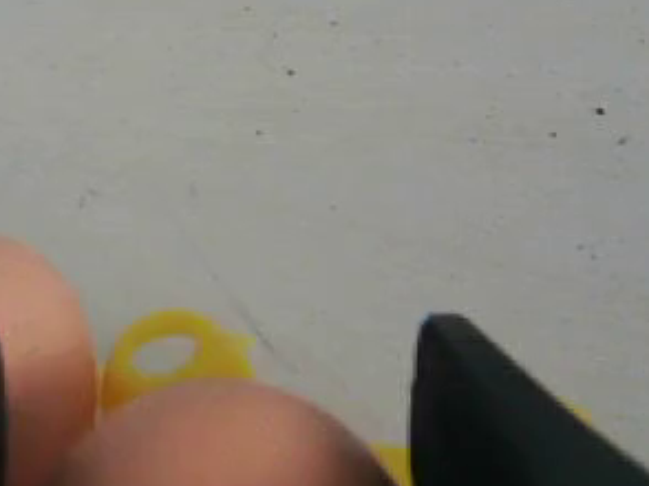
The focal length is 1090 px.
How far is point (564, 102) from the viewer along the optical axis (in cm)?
22.2

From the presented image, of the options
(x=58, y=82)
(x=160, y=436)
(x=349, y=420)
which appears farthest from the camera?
(x=58, y=82)

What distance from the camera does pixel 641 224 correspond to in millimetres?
198

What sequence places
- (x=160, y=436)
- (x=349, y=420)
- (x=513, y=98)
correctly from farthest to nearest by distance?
(x=513, y=98), (x=349, y=420), (x=160, y=436)

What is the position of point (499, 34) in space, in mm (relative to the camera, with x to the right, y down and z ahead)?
(39, -46, 241)

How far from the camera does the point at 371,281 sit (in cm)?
20.6

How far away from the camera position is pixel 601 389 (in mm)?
180

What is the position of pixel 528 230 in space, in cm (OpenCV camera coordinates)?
(3.7, -0.3, 20.4)

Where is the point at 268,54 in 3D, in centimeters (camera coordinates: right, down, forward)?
(-1.3, -4.5, 26.0)

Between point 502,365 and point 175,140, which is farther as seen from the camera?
point 175,140

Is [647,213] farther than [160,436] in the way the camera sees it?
Yes

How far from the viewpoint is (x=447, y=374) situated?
11.0cm

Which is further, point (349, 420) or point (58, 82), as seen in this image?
point (58, 82)

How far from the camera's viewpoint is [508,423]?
3.84 inches

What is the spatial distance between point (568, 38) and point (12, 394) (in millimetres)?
151

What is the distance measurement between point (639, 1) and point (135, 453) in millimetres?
170

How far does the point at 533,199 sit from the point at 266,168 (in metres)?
0.057

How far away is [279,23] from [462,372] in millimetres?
174

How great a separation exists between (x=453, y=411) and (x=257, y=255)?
113 mm

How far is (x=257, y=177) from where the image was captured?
0.233 metres

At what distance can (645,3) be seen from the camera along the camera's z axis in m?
0.235

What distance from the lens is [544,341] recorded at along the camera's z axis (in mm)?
189

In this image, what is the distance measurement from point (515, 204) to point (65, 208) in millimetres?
100
